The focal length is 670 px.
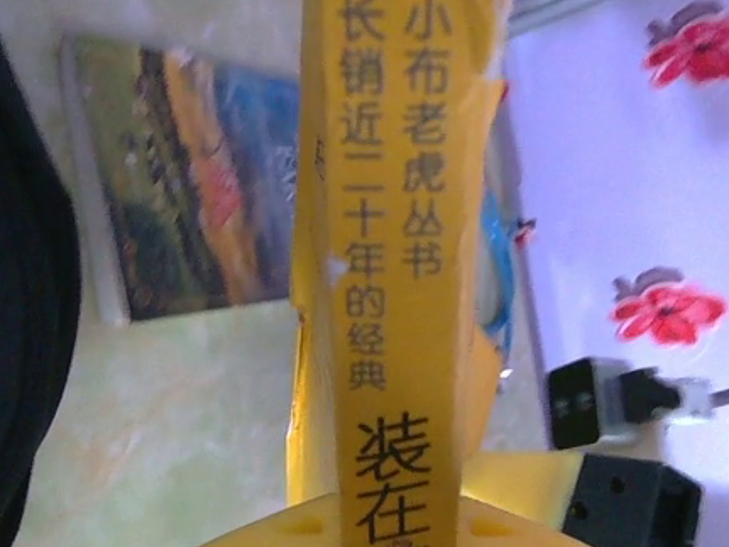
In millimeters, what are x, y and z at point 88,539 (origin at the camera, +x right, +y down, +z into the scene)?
(-126, 122, 305)

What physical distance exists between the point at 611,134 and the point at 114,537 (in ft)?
2.085

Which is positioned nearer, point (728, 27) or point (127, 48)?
point (127, 48)

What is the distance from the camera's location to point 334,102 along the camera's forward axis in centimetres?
5.3

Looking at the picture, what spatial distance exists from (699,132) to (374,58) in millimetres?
725

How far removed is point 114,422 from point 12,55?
7.08 inches

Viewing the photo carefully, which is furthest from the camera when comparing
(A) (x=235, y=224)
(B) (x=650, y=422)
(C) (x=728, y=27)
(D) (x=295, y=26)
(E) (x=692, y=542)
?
(C) (x=728, y=27)

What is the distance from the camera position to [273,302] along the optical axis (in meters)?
0.424

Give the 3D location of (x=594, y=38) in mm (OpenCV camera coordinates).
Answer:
(258, -263, 737)

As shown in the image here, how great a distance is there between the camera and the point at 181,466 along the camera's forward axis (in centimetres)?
35.1

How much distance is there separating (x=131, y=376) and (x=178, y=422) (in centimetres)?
3.7

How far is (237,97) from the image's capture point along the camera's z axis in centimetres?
41.0

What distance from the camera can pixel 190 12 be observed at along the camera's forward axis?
409 millimetres

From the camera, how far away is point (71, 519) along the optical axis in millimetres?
301

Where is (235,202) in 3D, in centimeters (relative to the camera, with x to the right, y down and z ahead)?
(-7.5, -4.1, 39.0)

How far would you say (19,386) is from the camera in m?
0.231

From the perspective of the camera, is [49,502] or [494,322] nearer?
[49,502]

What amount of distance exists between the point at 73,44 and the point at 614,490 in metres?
0.314

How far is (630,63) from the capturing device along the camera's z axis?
71.4 centimetres

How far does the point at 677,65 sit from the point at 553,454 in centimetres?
60.9

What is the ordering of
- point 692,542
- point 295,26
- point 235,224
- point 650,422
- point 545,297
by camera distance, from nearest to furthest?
point 692,542
point 650,422
point 235,224
point 295,26
point 545,297

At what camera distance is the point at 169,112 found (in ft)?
1.199
